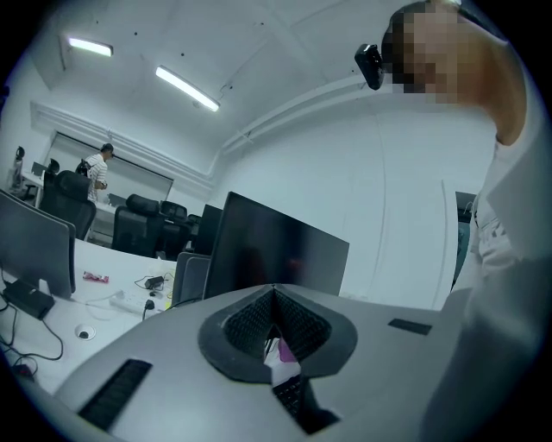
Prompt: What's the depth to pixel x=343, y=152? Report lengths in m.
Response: The depth is 1.26 metres.

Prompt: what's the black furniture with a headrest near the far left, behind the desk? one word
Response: Chair

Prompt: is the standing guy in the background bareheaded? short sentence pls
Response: No, he's wearing a dark cap.

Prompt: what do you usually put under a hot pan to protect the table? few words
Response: A trivet or heat-proof mat

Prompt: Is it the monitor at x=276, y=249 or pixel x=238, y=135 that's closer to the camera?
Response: The monitor at x=276, y=249 is the nearer one.

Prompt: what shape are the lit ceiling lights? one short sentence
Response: They're long, thin bars.

